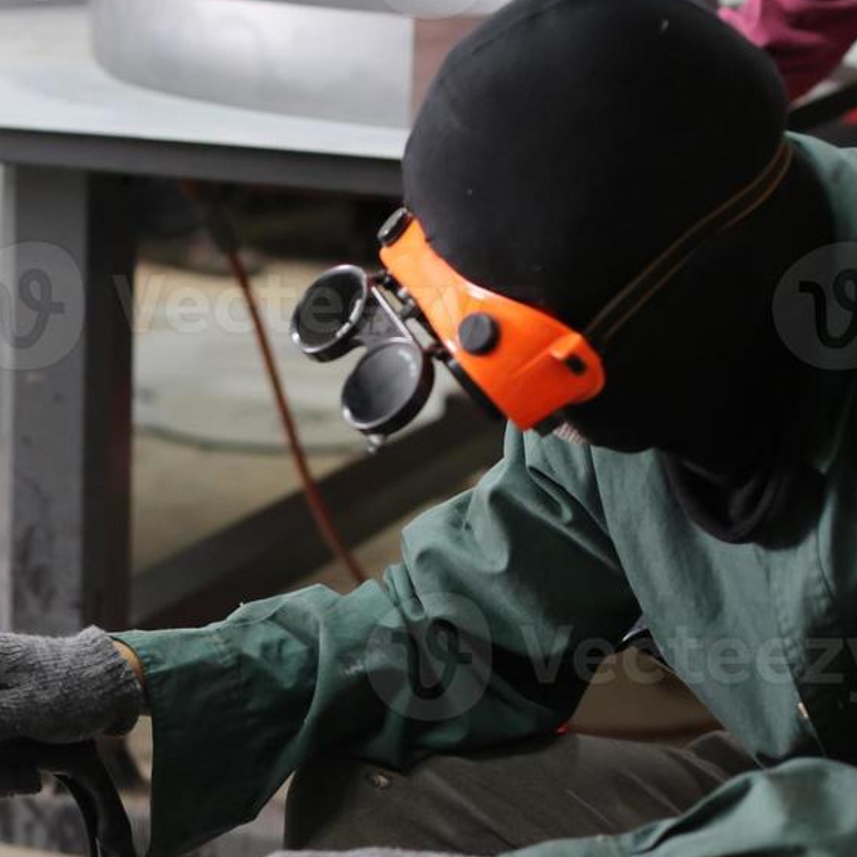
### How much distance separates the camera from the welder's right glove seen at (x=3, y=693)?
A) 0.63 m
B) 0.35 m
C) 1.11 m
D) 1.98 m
D

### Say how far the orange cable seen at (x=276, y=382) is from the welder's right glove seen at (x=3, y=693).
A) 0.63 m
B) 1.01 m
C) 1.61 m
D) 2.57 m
C

